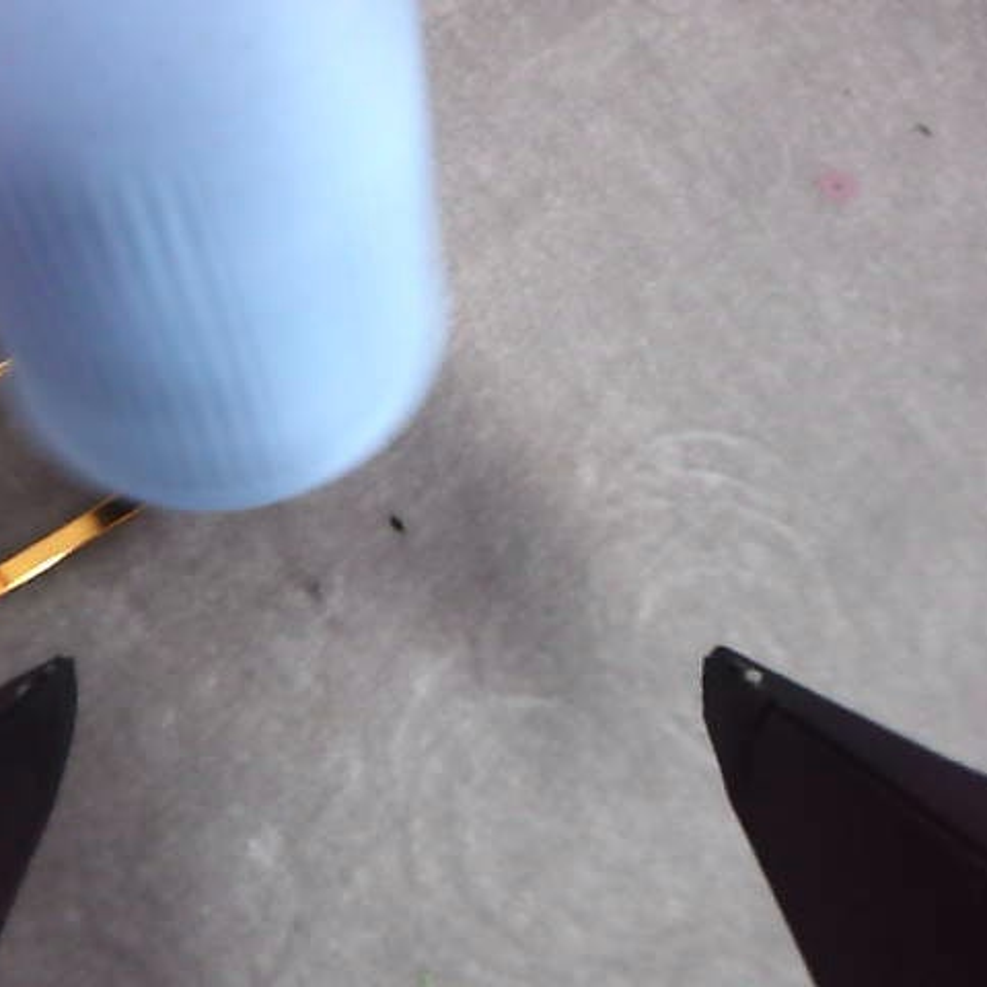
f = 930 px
Q1. Estimate the sideways and vertical offset of the pale blue cup from the gripper's line of sight. [centimetres] Round it. Number only. Positive means left and down.
A1. [2, -7]

